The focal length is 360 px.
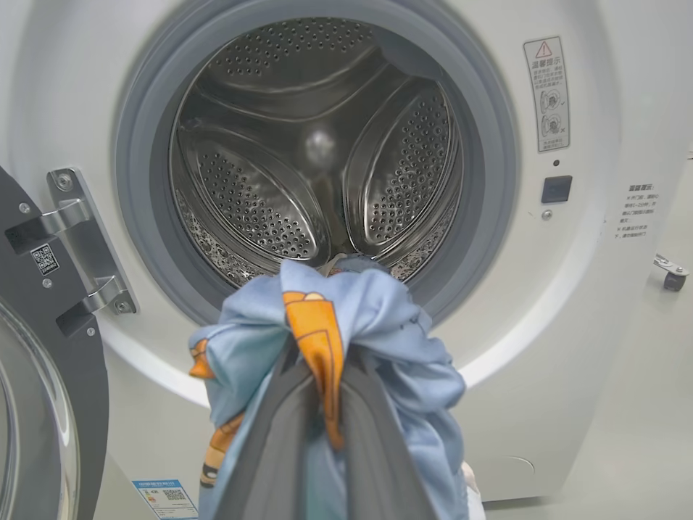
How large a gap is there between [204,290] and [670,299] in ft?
4.31

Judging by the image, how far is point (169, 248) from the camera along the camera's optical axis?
32.6 cm

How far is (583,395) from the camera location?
41.9 centimetres

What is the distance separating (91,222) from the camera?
0.30 meters

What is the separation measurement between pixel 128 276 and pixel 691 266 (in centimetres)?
168.0

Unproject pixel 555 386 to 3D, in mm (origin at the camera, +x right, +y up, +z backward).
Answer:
(235, -143, -412)

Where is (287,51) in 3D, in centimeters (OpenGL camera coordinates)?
(-4.9, 17.1, -29.6)

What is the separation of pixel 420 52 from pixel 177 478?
0.55 m

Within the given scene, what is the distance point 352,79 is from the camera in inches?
12.69

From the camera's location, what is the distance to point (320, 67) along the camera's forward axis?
309mm

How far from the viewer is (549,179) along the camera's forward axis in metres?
0.30

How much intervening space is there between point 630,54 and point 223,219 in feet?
1.22

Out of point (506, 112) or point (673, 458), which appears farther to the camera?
point (673, 458)

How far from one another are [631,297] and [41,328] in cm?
51.2

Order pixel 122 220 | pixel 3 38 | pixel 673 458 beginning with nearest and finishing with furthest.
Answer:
pixel 3 38
pixel 122 220
pixel 673 458

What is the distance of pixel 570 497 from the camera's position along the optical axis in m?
0.56

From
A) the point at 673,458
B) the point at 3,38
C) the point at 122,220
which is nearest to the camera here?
the point at 3,38

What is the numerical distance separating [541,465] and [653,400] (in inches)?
17.31

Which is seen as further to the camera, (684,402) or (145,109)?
(684,402)

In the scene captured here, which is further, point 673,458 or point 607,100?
point 673,458

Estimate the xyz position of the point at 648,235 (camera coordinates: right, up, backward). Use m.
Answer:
(0.262, 0.021, -0.326)

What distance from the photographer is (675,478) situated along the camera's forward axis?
0.60m

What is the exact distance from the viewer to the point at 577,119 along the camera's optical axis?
0.28 metres
